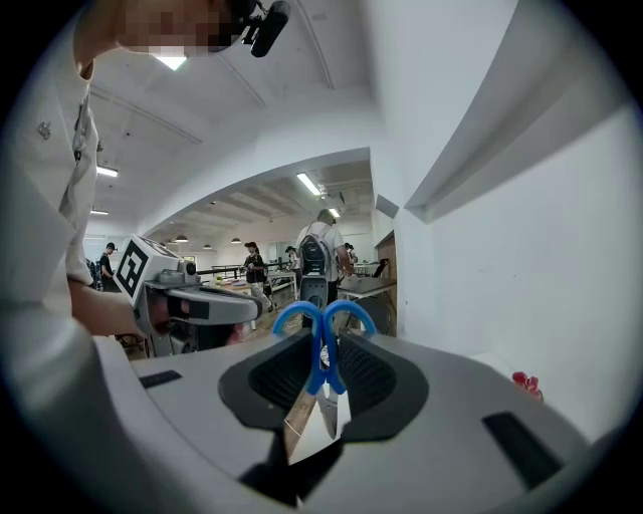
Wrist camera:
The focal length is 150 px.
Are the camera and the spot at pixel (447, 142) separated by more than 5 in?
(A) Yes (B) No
A
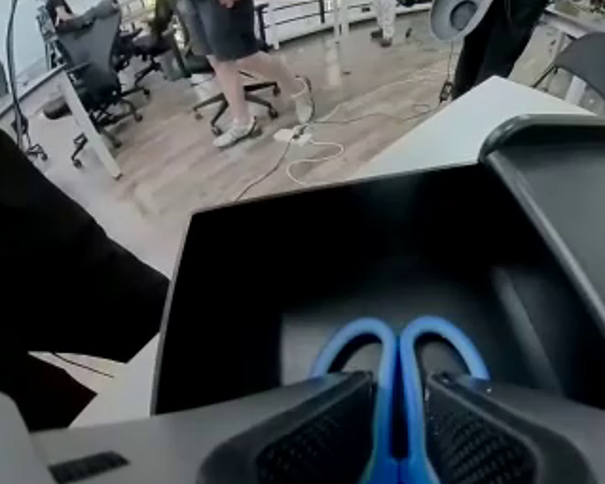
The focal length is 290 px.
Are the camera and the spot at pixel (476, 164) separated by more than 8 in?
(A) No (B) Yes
A
